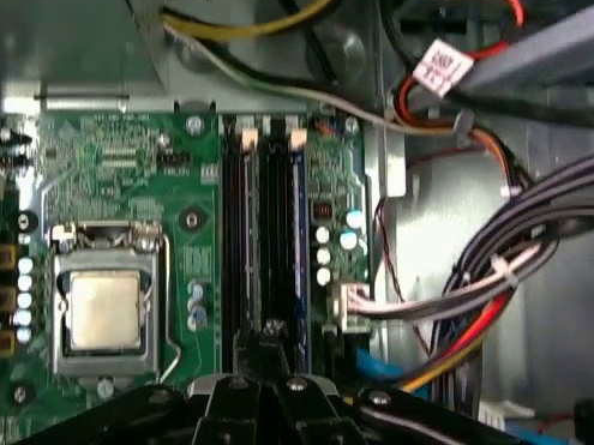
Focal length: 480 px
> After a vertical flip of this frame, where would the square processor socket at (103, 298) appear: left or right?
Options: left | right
left
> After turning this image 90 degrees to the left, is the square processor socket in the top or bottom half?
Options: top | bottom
bottom
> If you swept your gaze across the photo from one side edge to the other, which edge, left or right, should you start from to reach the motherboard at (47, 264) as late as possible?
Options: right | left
right
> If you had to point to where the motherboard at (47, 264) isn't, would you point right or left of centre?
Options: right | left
right
